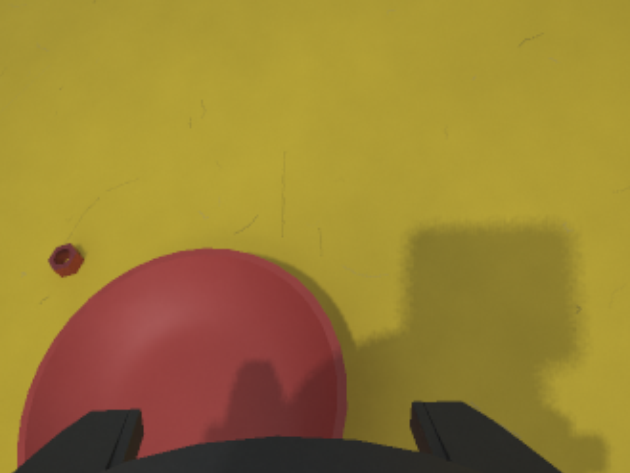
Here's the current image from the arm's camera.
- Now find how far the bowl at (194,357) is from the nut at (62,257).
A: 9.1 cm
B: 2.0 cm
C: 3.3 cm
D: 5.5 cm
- A: 9.1 cm
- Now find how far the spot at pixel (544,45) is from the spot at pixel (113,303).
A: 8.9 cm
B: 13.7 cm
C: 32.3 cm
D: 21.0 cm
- D: 21.0 cm
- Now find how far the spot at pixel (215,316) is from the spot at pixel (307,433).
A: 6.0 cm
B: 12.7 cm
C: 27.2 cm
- A: 6.0 cm
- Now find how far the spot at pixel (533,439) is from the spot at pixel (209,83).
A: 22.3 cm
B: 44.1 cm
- A: 22.3 cm
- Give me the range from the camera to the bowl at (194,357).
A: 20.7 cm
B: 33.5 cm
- A: 20.7 cm
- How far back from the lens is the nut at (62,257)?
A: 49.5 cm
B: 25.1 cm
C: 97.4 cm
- B: 25.1 cm
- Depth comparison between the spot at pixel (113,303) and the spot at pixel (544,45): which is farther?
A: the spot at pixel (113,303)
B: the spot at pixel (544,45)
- B: the spot at pixel (544,45)
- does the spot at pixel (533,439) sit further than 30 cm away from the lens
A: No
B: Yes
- A: No
